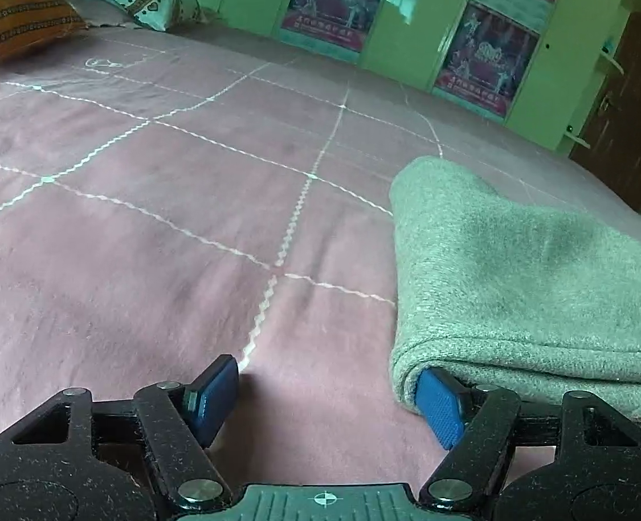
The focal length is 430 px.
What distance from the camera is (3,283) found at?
0.152m

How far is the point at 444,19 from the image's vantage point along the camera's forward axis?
169.8cm

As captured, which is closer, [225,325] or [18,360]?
[18,360]

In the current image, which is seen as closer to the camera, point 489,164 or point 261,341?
point 261,341

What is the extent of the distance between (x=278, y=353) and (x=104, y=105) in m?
0.324

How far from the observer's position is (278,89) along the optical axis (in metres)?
0.634

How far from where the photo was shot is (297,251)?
0.834 ft

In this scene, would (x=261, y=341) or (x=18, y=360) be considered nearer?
(x=18, y=360)

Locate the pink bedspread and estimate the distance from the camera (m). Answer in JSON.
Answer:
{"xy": [127, 213], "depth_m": 0.223}

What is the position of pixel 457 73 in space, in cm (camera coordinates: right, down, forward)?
(64.0, -87.8, 182.6)

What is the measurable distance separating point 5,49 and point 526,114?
2.118 metres

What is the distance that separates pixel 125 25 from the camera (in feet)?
2.417

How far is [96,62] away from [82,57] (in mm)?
30

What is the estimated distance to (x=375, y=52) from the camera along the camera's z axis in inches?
71.23

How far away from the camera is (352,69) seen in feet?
3.898

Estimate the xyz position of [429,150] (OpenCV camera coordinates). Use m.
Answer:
(0.166, -0.167, 0.628)

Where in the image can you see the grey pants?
(537, 281)

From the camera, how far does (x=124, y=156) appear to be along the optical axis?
275mm

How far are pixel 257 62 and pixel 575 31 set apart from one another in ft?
5.806
